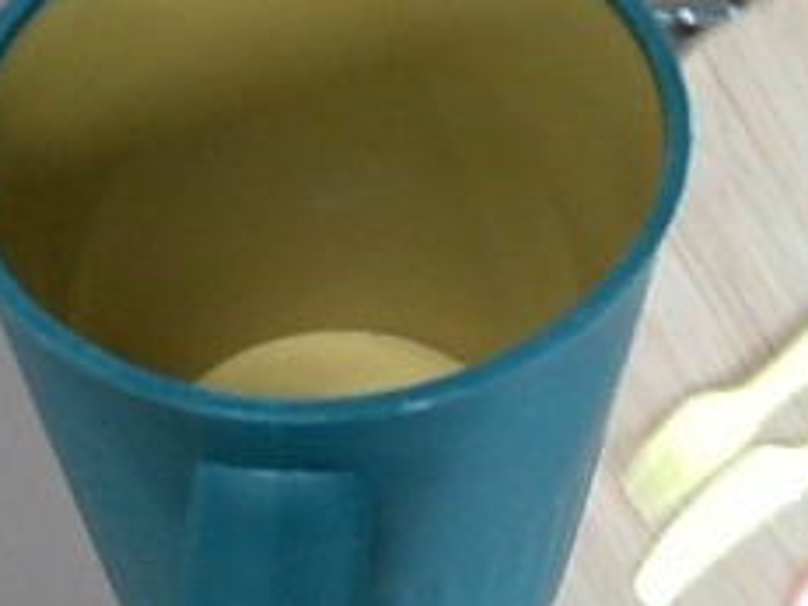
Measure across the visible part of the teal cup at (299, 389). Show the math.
True size ≈ 7.1 cm
Endpoints: (67, 482), (655, 247)
Size in pixels = √((655 − 67)² + (482 − 247)²) = 633 px
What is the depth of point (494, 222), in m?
0.20
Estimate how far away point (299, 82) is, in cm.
19.3
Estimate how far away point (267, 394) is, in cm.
23.2
